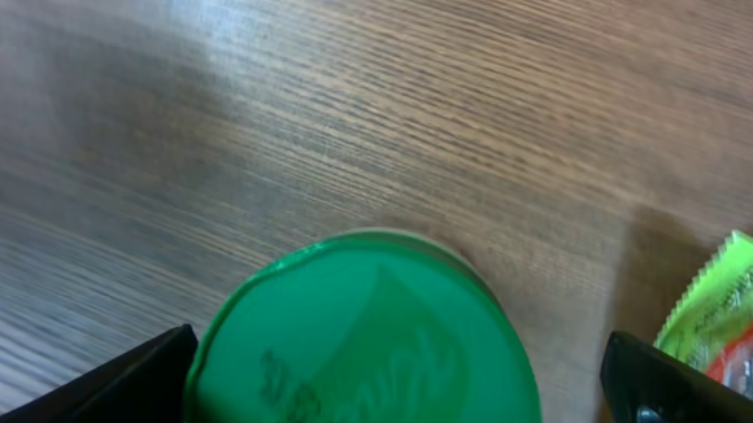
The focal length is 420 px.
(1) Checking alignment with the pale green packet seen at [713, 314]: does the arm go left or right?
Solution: Right.
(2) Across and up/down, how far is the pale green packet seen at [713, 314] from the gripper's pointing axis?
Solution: 4.0 inches right / 0.8 inches down.
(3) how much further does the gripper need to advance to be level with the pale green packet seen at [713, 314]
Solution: 1.5 inches.
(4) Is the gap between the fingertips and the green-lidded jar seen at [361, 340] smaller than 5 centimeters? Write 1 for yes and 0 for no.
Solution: 1
